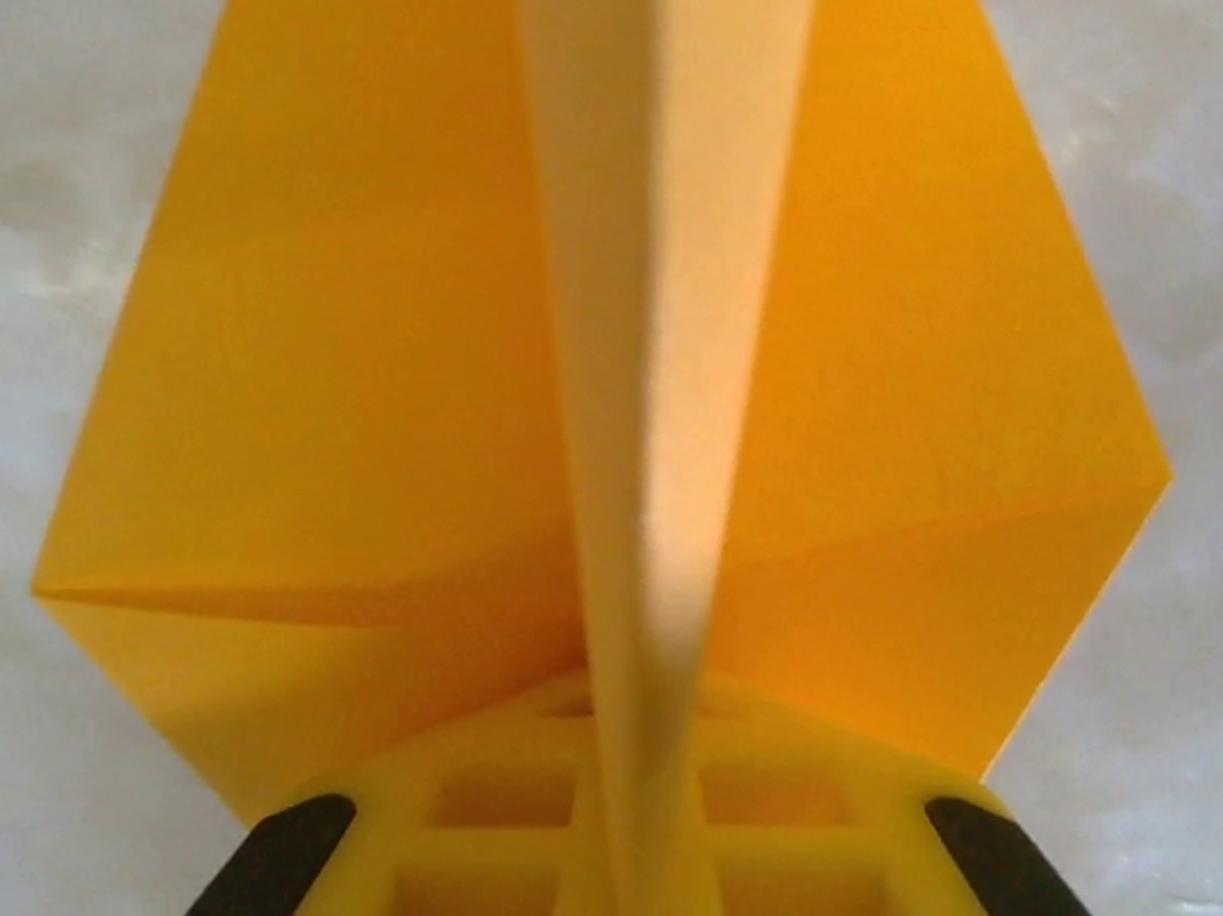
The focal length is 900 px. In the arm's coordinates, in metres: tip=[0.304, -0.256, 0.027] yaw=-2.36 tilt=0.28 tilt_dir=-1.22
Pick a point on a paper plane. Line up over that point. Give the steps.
Paper plane: at (899, 348)
Going straight down, the gripper lands at: (627, 643)
Gap right in the picture ≈ 0.018 m
Gap up in the picture ≈ 0.041 m
Picture right, in the arm's axes = (cos(yaw), sin(yaw)) = (cos(-2.36), sin(-2.36)) = (-0.710, -0.704)
Picture up, in the arm's axes = (-sin(yaw), cos(yaw)) = (0.704, -0.710)
Move = gap right · picture right + gap up · picture up = 0.018 · (-0.710, -0.704) + 0.041 · (0.704, -0.710) = (0.016, -0.042) m
New position = tip + move = (0.304, -0.256) + (0.016, -0.042) = (0.320, -0.298) m
Distance to move = √(0.016² + (-0.042)²) = 0.045 m
Lined up already (within 0.02 m)? 0.045 ≥ 0.02, so no
